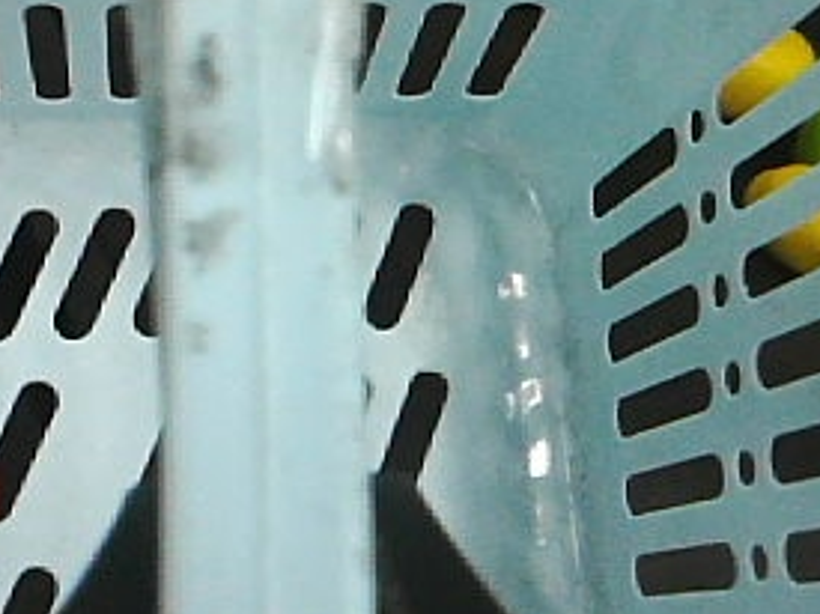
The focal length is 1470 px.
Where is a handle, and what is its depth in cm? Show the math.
Position in the image: (248, 153)
Opposite edges: (152, 275), (355, 266)
Size in the image = √((355 − 152)² + (275 − 266)²) = 203 px
Actual size ≈ 1.2 cm
Depth = focal length × actual size / size in the image = 1470 × 1.2 / 203 = 8.7 cm
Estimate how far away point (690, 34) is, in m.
0.28
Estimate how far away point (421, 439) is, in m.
0.34
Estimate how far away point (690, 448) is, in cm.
29.2
